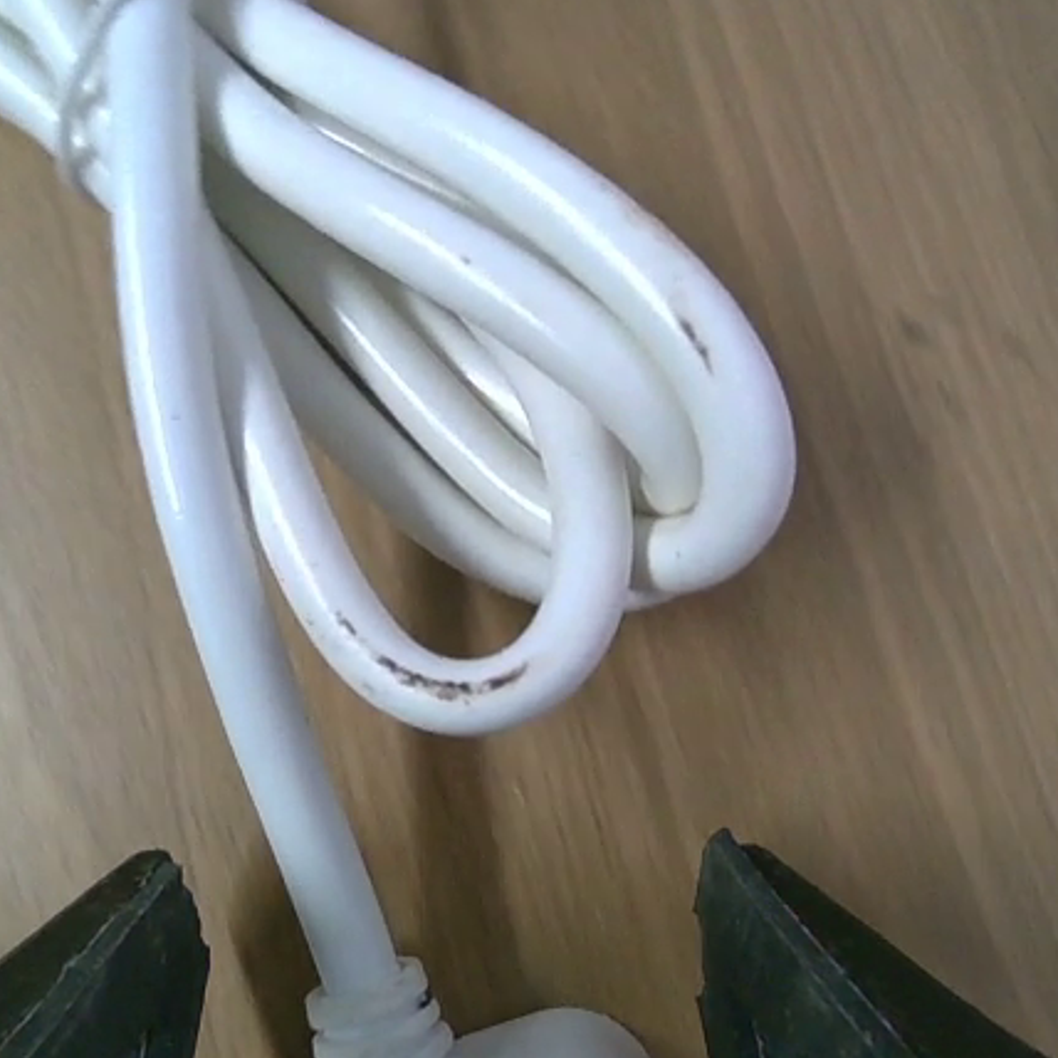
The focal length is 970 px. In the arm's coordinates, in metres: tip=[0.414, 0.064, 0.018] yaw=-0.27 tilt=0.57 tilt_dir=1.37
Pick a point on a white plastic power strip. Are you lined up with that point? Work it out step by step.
White plastic power strip: at (550, 394)
Spot straight below the gripper: (454, 887)
Gap right in the picture ≈ 0.009 m
Gap up in the picture ≈ 0.048 m
Picture right, in the arm's axes = (cos(yaw), sin(yaw)) = (cos(-0.27), sin(-0.27)) = (0.964, -0.267)
Picture up, in the arm's axes = (-sin(yaw), cos(yaw)) = (0.267, 0.964)
Move = gap right × picture right + gap up × picture up = 0.009 × (0.964, -0.267) + 0.048 × (0.267, 0.964) = (0.021, 0.044) m
Target = tip + move = (0.414, 0.064) + (0.021, 0.044) = (0.435, 0.108) m
Length of the move = √(0.021² + 0.044²) = 0.049 m
Lined up (within 0.02 m)? 0.049 ≥ 0.02, so no
